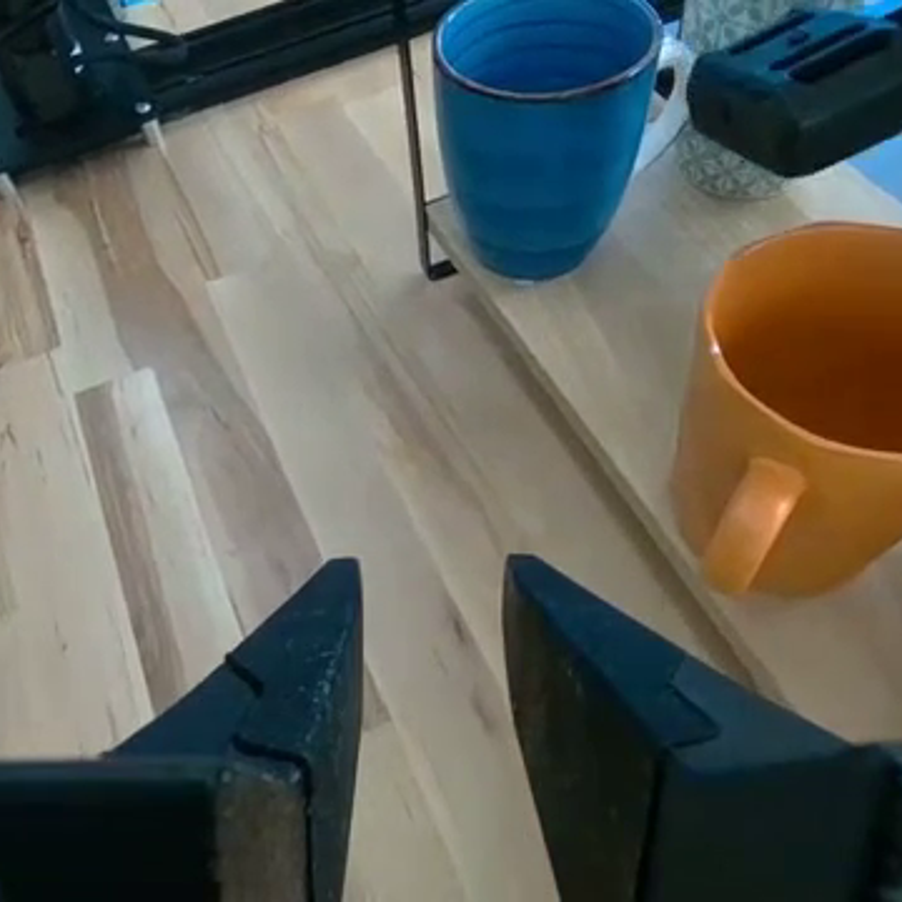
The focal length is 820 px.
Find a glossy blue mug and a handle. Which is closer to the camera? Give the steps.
Glossy blue mug: pixel (547, 61), depth ~ 34.9 cm
Handle: pixel (770, 489), depth ~ 21.2 cm
Compare the depths: 21.2 < 34.9
Closer to the camera: handle
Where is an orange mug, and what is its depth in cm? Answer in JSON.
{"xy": [875, 372], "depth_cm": 26.7}
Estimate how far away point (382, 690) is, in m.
0.33
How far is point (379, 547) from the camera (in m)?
0.36
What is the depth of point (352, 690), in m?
0.08
